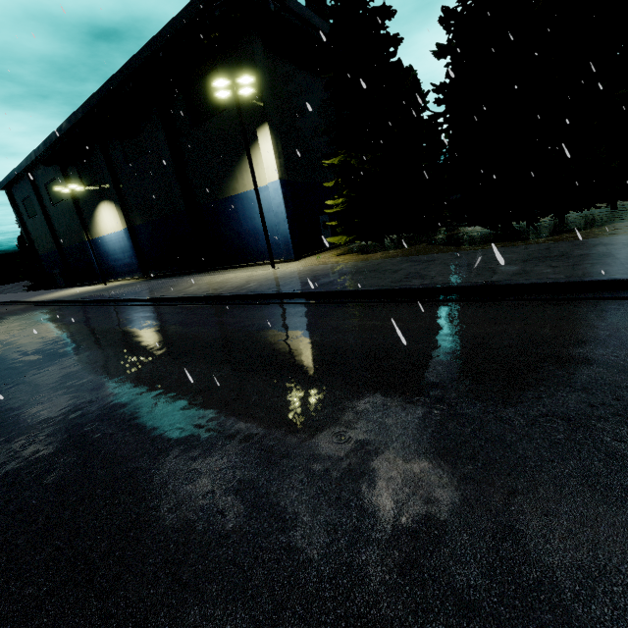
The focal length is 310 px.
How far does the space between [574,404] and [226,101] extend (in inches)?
962

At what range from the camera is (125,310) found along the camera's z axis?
49.1 ft

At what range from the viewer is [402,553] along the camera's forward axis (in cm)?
218

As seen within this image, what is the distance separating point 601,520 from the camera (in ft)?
7.06

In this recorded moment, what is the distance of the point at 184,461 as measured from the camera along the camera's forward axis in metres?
3.55

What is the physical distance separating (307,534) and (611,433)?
2846mm

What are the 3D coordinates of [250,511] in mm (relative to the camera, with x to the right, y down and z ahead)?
(-554, 1729, 2746)

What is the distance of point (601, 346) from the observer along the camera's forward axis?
4.25 metres

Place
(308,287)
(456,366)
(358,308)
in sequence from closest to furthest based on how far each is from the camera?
(456,366), (358,308), (308,287)

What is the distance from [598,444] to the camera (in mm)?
2758

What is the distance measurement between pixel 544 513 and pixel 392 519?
3.52 ft

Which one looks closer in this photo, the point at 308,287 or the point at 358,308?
the point at 358,308

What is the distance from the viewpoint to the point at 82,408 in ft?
17.7

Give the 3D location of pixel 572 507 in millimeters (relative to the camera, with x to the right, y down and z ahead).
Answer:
(1869, 1401, 2270)

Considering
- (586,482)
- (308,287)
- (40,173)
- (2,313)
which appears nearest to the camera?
(586,482)

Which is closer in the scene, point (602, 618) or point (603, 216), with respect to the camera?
point (602, 618)

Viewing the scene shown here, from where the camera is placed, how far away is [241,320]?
9172 mm

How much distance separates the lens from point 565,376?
3.78m

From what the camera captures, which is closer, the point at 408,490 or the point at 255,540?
the point at 255,540

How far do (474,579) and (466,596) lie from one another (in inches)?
4.7

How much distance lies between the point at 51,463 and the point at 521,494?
5220 millimetres

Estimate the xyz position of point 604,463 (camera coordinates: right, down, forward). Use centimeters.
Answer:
(237, 122, 256)

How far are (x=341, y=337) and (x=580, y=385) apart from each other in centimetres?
376
